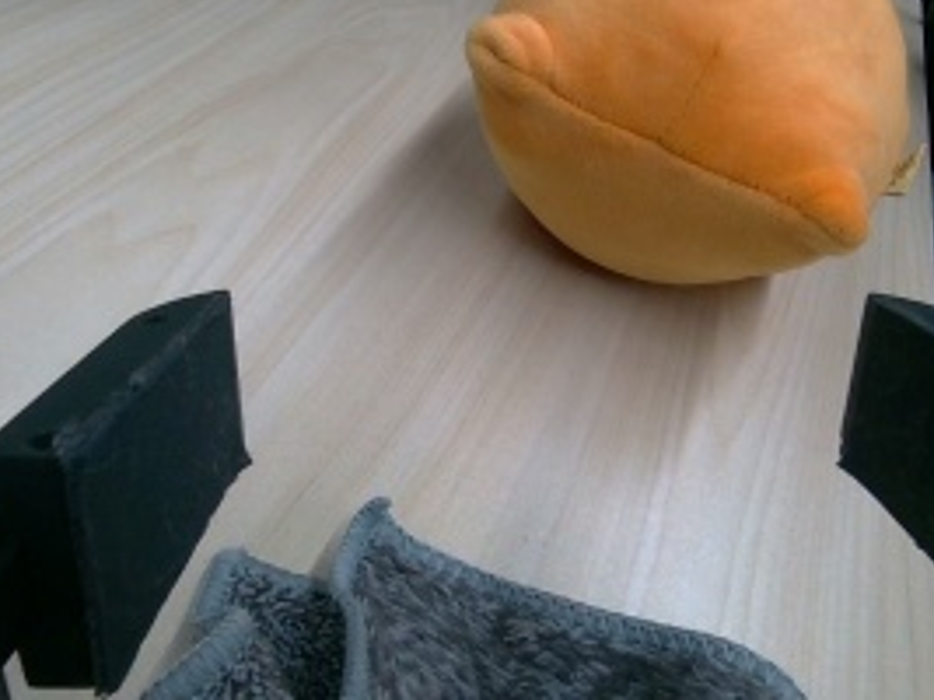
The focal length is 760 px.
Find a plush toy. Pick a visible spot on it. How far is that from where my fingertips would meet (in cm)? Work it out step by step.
Where the fingertips would meet: pixel (540, 330), depth ≈ 11.4 cm
Plush toy: pixel (697, 71), depth ≈ 18.4 cm
Ahead = object depth − fingertip depth = 18.4 − 11.4 = 7.0 cm
Right of the fingertips ≈ 4.4 cm
Down from the fingertips ≈ -5.8 cm
Total distance = √(ahead² + right² + down²) = √(7.0² + 4.4² + (-5.8)²) = 10.1 cm
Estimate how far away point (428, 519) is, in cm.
18.2
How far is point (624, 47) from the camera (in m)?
0.19
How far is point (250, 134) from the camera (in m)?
0.26
